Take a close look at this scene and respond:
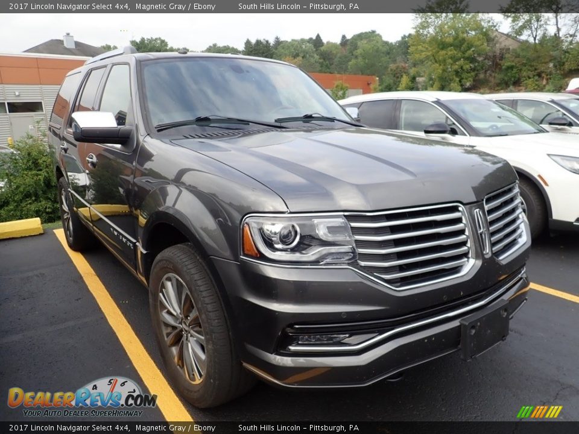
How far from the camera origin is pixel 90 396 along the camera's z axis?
2719 millimetres

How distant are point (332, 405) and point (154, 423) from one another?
98cm

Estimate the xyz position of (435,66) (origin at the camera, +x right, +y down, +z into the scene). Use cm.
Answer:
(1393, -1439, 4334)

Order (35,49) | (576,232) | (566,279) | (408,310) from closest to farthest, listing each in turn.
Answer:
(408,310) < (566,279) < (576,232) < (35,49)

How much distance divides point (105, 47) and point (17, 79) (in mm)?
40939

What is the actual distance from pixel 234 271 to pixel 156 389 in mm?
1268

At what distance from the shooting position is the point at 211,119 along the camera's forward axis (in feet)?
10.1

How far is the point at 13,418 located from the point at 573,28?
49.1 meters

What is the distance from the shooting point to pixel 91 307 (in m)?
3.96

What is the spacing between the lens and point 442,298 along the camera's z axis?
6.66ft

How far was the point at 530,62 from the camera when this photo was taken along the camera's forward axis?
133 feet

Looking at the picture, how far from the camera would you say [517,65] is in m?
41.7

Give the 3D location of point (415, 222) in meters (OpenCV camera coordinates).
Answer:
(0.56, 0.03, 2.03)

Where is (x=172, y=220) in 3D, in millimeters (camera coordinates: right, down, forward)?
(-608, 20, 2359)

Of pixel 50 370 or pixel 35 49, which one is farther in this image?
pixel 35 49

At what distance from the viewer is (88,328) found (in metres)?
3.57

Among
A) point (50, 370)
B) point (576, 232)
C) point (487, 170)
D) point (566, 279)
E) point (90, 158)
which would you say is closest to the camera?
point (487, 170)

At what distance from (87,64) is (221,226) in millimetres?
3497

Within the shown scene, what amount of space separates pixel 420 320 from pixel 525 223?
1220 millimetres

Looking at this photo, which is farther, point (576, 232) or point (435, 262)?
point (576, 232)

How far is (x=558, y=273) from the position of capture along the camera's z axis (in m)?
4.50

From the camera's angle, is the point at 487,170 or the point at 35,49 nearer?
the point at 487,170

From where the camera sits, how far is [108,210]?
11.2 ft
